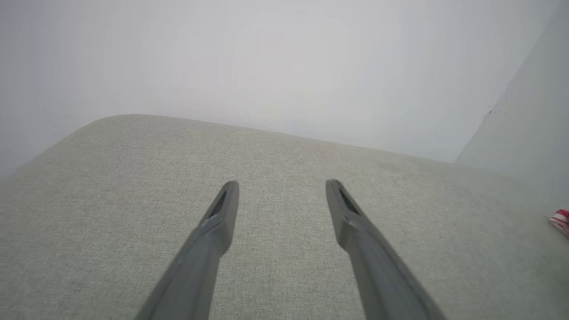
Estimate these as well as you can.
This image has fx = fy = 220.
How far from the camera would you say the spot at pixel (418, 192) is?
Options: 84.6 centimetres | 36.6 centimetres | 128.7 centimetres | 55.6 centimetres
36.6 centimetres
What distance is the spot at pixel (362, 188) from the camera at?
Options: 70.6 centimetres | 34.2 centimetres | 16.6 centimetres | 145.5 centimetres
34.2 centimetres
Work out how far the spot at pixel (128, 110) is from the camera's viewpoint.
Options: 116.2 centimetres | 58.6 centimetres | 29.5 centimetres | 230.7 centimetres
58.6 centimetres
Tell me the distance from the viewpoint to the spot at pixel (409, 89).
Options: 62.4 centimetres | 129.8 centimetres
62.4 centimetres
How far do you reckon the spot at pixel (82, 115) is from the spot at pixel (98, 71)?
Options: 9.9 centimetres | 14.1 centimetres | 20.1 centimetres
14.1 centimetres
